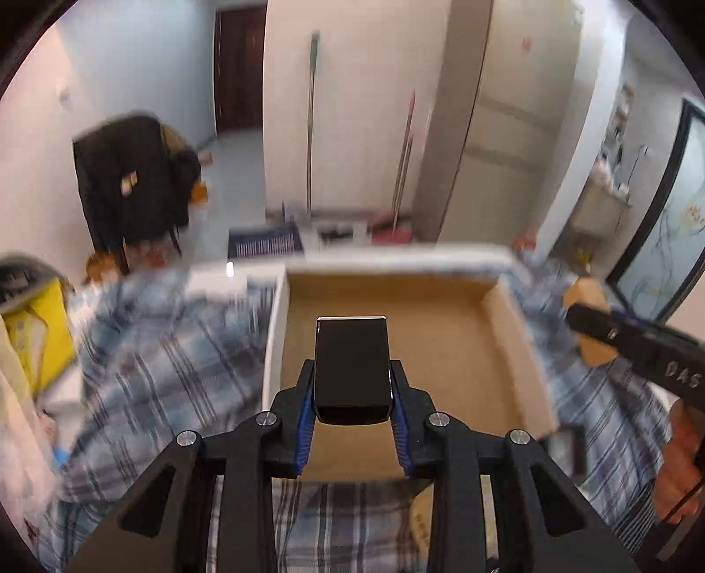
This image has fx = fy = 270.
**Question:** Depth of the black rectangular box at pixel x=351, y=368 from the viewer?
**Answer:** 10.2 cm

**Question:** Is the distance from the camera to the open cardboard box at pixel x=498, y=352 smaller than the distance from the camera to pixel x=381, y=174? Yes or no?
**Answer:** yes

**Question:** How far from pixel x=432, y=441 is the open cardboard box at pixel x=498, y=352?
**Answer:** 23.9 cm

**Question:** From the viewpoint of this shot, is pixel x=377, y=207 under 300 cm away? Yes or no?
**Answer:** yes

